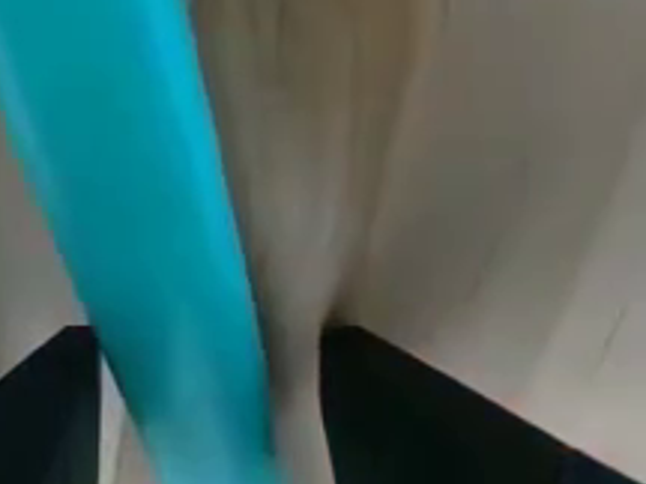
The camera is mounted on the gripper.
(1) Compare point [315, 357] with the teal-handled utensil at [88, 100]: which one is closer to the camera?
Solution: The teal-handled utensil at [88, 100].
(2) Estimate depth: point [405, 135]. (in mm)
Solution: Its depth is about 96 mm.
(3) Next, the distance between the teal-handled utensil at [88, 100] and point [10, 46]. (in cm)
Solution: Around 0.8 cm.
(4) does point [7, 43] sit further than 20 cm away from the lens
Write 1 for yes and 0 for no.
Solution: 0
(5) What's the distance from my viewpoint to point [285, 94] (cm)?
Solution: Its depth is about 9.4 cm.
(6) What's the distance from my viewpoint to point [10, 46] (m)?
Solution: I'd estimate 0.075 m.
